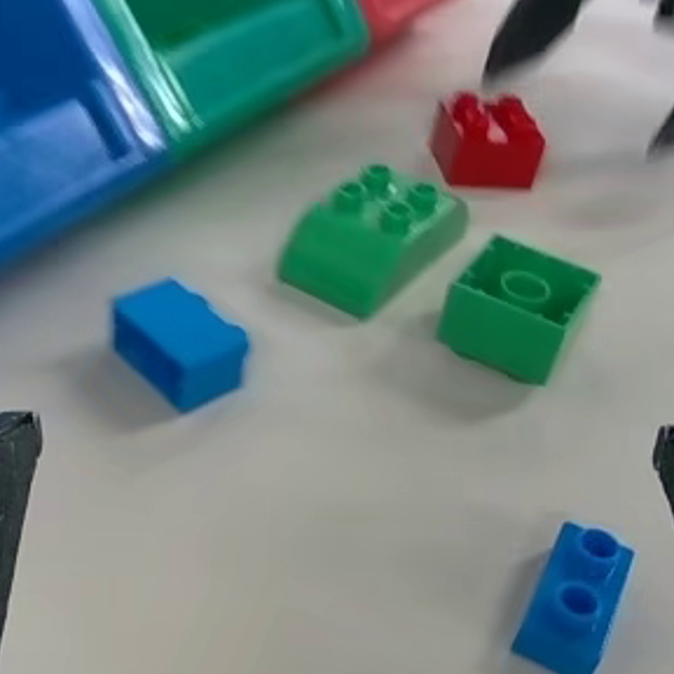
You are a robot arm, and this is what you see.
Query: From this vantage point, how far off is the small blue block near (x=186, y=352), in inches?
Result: 8.6 in
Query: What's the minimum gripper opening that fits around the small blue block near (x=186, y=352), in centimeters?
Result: 2.3 cm
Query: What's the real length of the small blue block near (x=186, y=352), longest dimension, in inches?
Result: 1.4 in
